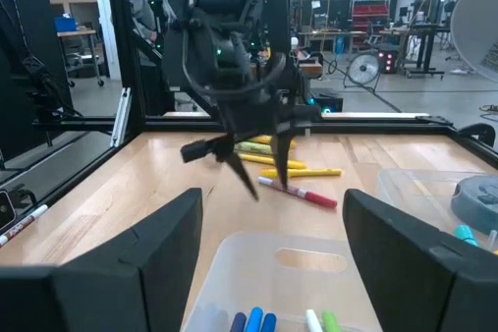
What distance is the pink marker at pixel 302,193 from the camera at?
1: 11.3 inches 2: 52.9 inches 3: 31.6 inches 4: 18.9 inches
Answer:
4
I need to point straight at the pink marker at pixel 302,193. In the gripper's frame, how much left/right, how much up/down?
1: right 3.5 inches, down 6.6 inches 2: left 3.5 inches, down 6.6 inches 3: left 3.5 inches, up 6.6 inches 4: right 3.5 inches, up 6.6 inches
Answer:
1
